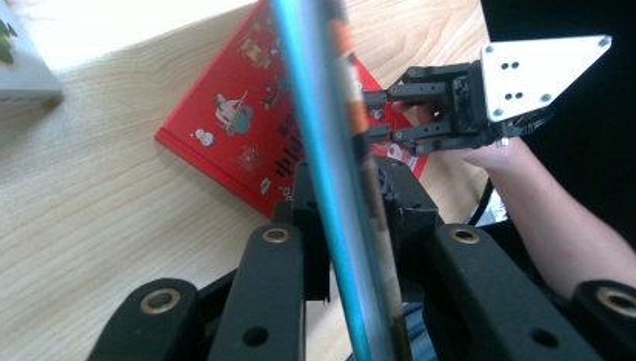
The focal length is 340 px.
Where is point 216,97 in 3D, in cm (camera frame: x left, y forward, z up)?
(7.3, 24.0, 5.9)

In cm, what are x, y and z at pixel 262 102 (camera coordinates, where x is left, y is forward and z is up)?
(4.3, 26.2, 6.1)

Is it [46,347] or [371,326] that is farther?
[46,347]

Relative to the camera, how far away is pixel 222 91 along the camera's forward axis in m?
0.243

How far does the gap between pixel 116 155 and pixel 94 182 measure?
2.1cm

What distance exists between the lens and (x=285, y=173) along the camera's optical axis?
275mm

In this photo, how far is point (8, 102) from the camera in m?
0.181

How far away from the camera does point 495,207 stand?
0.493 meters

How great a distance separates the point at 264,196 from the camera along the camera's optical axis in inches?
10.38

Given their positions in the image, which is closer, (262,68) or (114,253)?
(114,253)

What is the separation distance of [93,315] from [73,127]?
116mm

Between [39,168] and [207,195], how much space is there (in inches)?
3.89

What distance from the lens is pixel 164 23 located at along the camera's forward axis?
0.229 meters

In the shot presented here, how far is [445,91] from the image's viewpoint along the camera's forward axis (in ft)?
0.962

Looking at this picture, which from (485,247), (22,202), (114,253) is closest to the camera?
(485,247)

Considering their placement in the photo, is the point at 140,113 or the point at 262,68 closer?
the point at 140,113

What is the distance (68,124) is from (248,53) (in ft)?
0.423

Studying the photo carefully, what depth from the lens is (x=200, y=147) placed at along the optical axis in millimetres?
233

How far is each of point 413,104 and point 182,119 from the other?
21.7 cm

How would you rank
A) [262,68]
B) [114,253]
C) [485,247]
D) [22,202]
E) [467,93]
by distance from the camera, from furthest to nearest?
[467,93] > [262,68] > [114,253] > [22,202] > [485,247]

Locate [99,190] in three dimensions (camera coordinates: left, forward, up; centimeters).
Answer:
(13.7, 20.7, -0.6)

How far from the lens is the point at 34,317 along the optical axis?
0.620 feet
